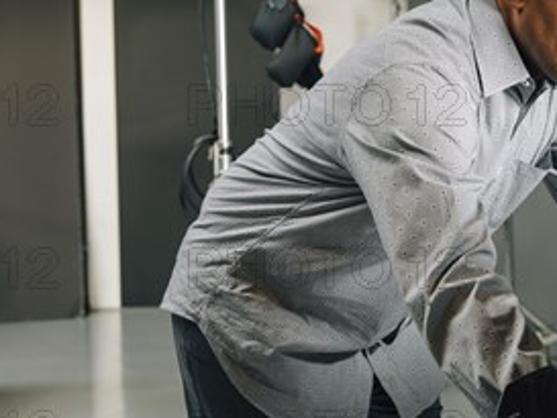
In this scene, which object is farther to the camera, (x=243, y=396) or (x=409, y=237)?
(x=243, y=396)

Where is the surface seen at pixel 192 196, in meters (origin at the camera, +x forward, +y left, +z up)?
(3.00, 0.22, 0.03)

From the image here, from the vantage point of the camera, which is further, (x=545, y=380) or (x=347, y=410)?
(x=347, y=410)

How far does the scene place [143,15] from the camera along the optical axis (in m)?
6.22

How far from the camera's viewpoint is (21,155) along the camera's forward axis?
19.9 ft

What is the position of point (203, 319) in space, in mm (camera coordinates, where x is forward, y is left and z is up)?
(1666, 105, -154)

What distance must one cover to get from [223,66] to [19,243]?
131 inches

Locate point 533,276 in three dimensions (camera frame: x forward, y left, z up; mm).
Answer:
(5036, -1109, -295)

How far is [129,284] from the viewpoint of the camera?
6.36 metres

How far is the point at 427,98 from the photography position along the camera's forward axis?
126 cm

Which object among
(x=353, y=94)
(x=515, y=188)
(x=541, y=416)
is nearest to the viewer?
(x=541, y=416)

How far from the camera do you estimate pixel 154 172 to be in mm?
6273

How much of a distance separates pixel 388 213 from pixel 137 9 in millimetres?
5226

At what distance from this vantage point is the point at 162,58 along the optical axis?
20.4ft

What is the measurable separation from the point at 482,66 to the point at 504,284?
0.37 meters

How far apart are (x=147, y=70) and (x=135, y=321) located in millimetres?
1320

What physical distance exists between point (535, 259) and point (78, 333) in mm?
2186

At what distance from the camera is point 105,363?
494 centimetres

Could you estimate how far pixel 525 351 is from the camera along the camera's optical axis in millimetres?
1031

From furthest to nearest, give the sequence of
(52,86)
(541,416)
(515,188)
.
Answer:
(52,86) → (515,188) → (541,416)

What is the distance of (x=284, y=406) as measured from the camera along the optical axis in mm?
1658

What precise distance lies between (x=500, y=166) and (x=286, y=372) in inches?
16.5

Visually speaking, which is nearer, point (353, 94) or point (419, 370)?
point (353, 94)
